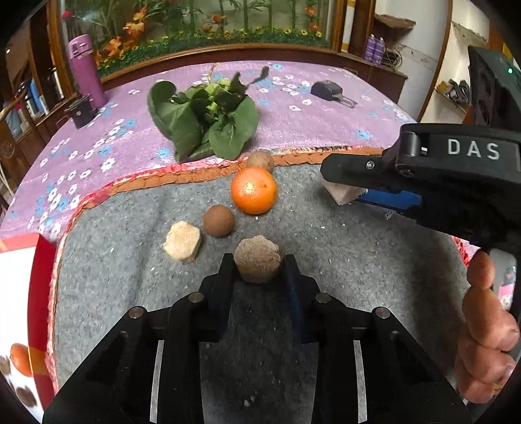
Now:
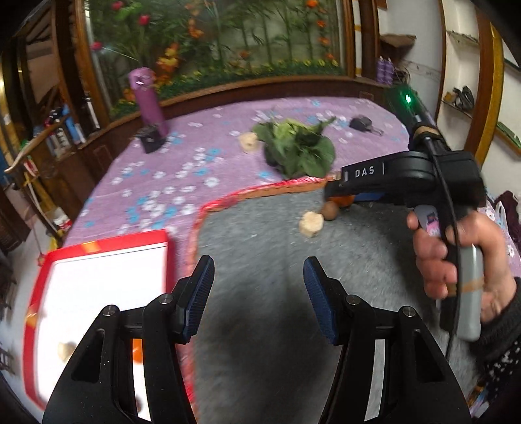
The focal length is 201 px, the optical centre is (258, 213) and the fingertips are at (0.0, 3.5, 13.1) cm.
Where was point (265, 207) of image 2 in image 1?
[135, 207]
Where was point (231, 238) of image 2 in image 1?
[90, 250]
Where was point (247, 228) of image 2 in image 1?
[108, 238]
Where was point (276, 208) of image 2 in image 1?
[144, 211]
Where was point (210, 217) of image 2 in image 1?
[81, 216]
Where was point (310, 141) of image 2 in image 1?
[225, 104]
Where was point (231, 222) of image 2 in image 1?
[93, 227]
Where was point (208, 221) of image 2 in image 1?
[78, 222]
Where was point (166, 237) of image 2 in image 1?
[40, 239]
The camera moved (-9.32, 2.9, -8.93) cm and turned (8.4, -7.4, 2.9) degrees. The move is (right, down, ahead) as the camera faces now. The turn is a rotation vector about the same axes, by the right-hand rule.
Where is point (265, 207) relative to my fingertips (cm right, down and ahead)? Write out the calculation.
Match in image 1: (135, 207)
Lens distortion: too large to triangulate
Depth ≈ 24.8 cm
Right of the camera = (x - centre x) * depth / focal length = (265 - 258) * 24.8 / 201 = 0.9 cm
Down from the camera = (y - centre y) * depth / focal length = (207 - 213) * 24.8 / 201 = -0.7 cm
From the fingertips = (right, down, depth) - fingertips = (0.9, -0.7, 24.8) - (0.0, 3.5, 13.1) = (0.9, -4.2, 11.7) cm
Would the fingertips close on that exact spot? no
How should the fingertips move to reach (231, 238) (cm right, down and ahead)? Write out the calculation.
Match in image 1: (90, 250)
Lens distortion: too large to triangulate
Depth ≈ 22.4 cm
Right of the camera = (x - centre x) * depth / focal length = (231 - 258) * 22.4 / 201 = -3.0 cm
Down from the camera = (y - centre y) * depth / focal length = (238 - 213) * 22.4 / 201 = 2.8 cm
From the fingertips = (right, down, depth) - fingertips = (-3.0, 2.8, 22.4) - (0.0, 3.5, 13.1) = (-3.0, -0.7, 9.3) cm
Would the fingertips close on that exact spot? no
